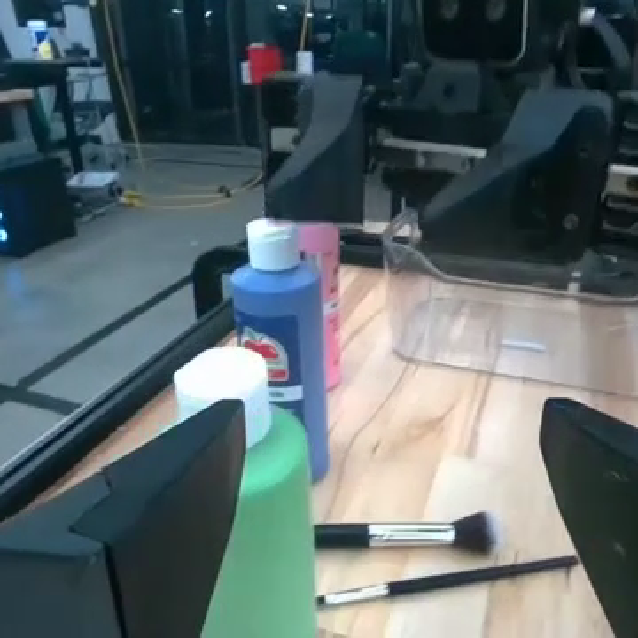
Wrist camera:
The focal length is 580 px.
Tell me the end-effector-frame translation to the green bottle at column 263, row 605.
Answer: Looks like 3.9 centimetres left, 9.4 centimetres down and 4.7 centimetres forward.
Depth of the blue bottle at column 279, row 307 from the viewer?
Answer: About 30.1 centimetres.
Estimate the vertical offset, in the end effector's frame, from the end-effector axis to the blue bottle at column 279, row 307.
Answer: The TCP, moving up or down in the gripper frame to center on the blue bottle at column 279, row 307, needs to go 3.9 centimetres down.
